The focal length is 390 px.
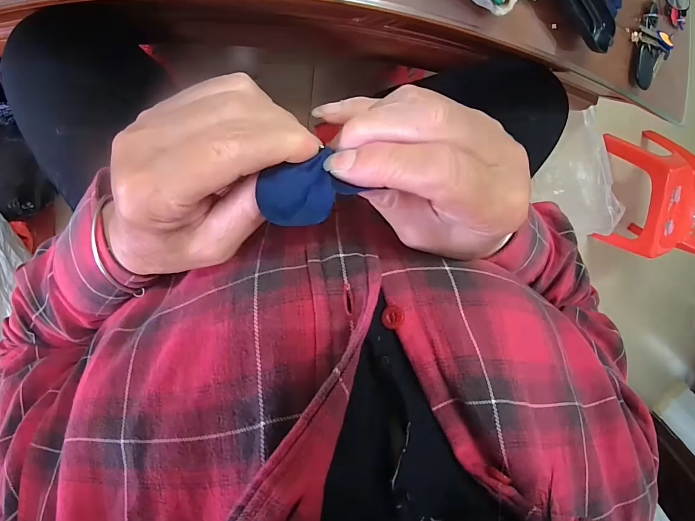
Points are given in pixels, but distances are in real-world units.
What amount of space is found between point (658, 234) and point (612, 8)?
0.912 metres

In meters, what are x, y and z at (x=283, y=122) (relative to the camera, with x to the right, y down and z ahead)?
(-0.024, -0.052, 0.138)

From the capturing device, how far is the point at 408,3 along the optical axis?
26.2 cm

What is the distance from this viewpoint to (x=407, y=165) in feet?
0.432

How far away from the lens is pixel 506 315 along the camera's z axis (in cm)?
18.0

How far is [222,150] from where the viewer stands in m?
0.125

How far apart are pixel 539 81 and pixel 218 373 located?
0.480 metres

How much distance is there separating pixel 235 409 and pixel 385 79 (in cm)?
77.3

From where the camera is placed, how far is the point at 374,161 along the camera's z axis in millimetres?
138

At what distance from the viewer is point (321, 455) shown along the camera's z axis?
0.121 metres

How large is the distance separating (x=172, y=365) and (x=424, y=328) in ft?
0.375

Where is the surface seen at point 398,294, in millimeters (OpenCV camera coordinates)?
(25, 17, 185)

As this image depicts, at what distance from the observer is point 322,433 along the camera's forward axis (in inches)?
4.88

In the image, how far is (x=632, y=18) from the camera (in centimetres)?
32.5

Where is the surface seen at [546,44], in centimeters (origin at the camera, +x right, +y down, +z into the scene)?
(20.4, -20.5, 30.2)

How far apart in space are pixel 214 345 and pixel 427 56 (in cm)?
53.2

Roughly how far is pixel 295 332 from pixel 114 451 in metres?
0.098

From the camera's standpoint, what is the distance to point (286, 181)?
150 millimetres
